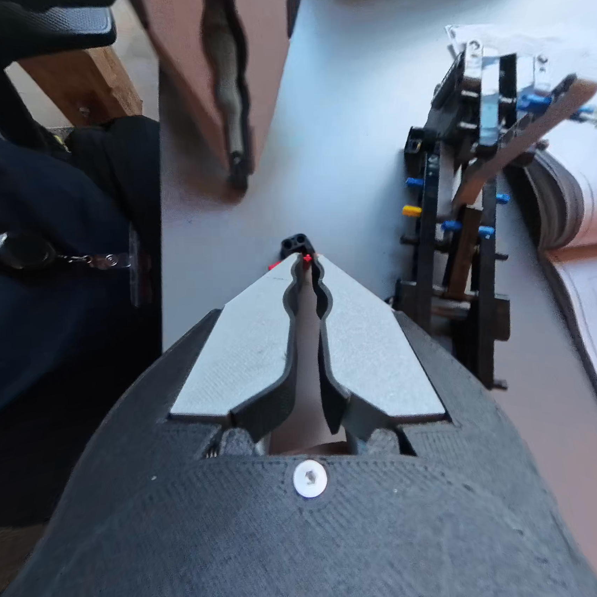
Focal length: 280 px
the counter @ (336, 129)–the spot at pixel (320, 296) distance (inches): 5.3
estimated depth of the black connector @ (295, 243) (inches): 6.1
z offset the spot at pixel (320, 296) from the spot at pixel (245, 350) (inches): 1.2
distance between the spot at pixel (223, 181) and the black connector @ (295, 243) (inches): 2.4
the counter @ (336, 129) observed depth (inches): 7.2
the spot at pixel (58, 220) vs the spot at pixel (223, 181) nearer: spot at pixel (223, 181)
